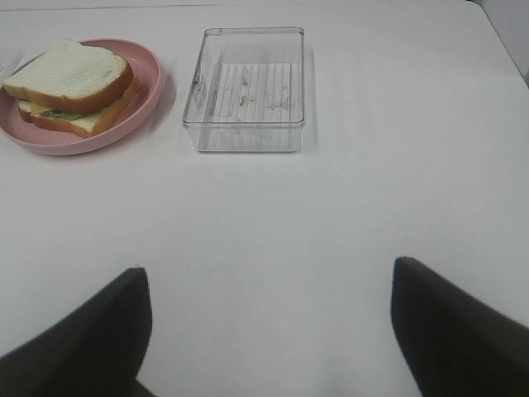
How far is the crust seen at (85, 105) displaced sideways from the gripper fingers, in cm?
Left: 19.5 cm

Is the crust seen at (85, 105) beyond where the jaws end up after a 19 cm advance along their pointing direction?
Yep

